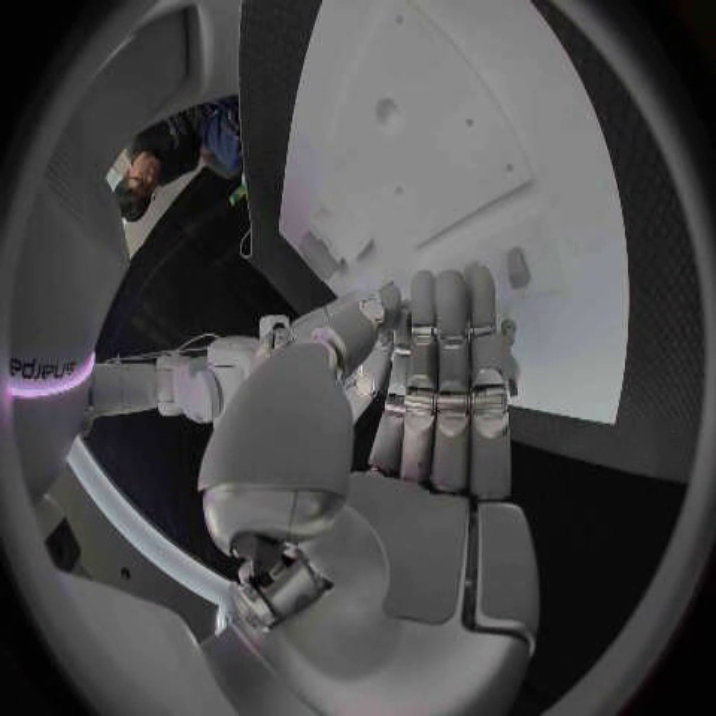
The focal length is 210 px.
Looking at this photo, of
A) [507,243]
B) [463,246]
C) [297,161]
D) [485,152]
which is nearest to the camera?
[485,152]

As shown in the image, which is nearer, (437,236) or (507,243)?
(507,243)

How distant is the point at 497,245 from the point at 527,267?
0.084 feet

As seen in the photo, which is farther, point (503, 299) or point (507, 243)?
point (503, 299)

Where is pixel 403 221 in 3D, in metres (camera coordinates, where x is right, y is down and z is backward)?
(0.039, -0.097, -0.165)

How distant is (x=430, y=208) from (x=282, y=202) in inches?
8.94

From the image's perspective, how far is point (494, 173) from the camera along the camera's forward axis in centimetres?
8.7

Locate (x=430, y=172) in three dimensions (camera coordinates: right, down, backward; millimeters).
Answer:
(49, -103, -115)

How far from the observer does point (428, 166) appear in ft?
0.370

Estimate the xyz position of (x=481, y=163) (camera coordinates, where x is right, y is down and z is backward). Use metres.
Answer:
(0.072, -0.093, -0.088)

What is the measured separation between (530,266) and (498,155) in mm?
66

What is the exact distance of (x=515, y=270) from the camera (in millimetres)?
105

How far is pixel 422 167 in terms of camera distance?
11.6 centimetres

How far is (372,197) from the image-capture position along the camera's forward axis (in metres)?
0.167

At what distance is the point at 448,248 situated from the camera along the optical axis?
0.157 metres

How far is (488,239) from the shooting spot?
0.123 m

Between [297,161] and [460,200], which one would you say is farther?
[297,161]

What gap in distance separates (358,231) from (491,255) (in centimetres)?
13.9

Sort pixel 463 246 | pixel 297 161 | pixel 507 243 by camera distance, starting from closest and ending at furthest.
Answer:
pixel 507 243 → pixel 463 246 → pixel 297 161

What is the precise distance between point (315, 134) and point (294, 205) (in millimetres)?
113

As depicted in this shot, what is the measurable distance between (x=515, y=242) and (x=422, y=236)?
79 mm

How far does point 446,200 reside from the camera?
0.123 m

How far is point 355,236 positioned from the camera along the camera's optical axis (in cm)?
21.7
